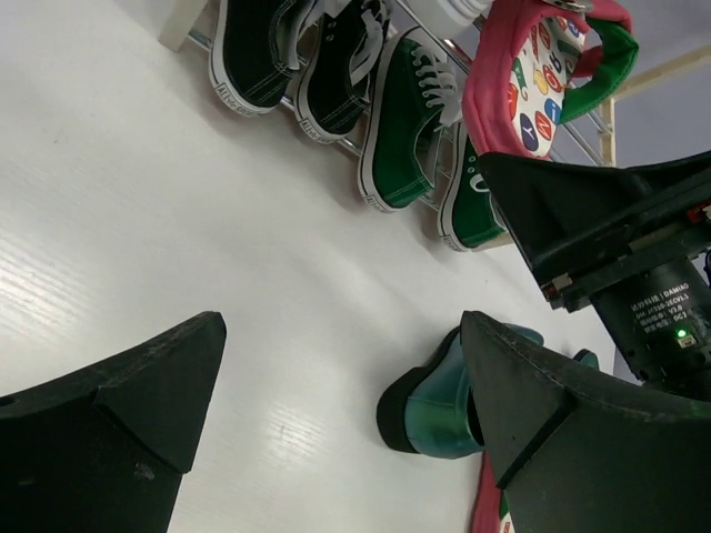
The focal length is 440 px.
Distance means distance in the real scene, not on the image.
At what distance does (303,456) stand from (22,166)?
32.6cm

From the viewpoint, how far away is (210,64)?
0.362 metres

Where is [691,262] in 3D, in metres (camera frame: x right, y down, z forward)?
(0.187, -0.006, 0.242)

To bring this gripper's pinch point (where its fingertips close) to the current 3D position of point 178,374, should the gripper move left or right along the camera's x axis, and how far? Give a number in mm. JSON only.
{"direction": "left", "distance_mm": 42}

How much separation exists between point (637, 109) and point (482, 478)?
53.2cm

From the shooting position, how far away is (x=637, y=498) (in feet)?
0.202

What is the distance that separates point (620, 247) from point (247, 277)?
0.295 meters

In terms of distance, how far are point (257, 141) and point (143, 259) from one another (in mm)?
161

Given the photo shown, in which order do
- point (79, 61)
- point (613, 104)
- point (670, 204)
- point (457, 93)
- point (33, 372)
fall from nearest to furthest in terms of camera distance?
point (670, 204)
point (33, 372)
point (79, 61)
point (457, 93)
point (613, 104)

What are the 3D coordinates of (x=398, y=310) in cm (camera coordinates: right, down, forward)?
(4.7, 4.4, 51.6)

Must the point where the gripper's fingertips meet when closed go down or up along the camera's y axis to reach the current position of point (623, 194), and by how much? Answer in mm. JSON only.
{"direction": "up", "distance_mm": 57}

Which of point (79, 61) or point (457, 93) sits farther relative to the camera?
point (457, 93)

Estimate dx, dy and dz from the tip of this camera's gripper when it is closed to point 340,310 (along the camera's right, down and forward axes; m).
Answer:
(-0.013, 0.023, 0.311)

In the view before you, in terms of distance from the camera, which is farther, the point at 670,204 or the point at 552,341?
the point at 552,341

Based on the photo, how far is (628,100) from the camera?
0.574 meters

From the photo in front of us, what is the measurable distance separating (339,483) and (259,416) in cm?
11.4

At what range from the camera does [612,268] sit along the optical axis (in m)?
0.225

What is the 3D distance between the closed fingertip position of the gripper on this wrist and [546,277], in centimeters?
14.1

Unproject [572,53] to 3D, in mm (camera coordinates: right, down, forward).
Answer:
(194, -198, 389)

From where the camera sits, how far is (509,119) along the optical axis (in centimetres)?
29.0

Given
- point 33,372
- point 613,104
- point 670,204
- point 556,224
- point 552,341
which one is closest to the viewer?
point 670,204

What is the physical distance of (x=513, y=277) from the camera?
2.283 feet

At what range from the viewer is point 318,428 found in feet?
1.383

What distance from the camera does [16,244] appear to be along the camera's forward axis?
0.290 meters

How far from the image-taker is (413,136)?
44.5 cm

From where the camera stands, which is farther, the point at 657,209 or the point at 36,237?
the point at 36,237

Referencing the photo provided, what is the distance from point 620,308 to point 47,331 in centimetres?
36.4
